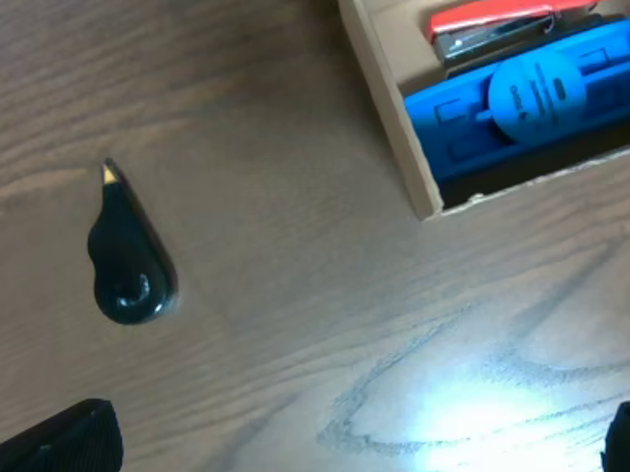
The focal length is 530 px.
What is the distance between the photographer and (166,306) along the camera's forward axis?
0.327m

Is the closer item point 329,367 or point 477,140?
point 477,140

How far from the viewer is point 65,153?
0.347 m

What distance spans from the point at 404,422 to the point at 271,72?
230mm

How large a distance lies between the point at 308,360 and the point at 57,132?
0.702ft

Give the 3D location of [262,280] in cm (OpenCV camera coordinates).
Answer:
(-3.2, 2.8, 33.0)

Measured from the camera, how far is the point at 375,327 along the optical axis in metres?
0.321

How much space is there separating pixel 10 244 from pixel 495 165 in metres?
0.305

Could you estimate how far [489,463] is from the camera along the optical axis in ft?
1.019

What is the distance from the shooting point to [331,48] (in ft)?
1.075

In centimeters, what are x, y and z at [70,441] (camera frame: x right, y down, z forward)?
(-3.8, 3.2, 8.4)

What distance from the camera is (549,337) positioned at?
30.8 cm

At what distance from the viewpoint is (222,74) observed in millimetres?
336

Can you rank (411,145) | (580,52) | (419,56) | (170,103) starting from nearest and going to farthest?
(411,145), (580,52), (419,56), (170,103)

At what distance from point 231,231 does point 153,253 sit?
0.047 m

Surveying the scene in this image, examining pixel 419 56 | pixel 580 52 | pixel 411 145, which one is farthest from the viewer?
pixel 419 56

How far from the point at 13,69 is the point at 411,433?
0.340 metres

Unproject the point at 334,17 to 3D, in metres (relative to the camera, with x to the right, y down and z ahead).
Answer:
(0.012, -0.135, 0.328)

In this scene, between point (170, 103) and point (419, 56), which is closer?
point (419, 56)

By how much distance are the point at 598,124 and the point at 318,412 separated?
23.5 cm

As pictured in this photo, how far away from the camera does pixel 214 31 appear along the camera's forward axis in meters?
0.337

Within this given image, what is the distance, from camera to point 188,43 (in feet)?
1.112

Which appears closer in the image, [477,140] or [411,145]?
[411,145]
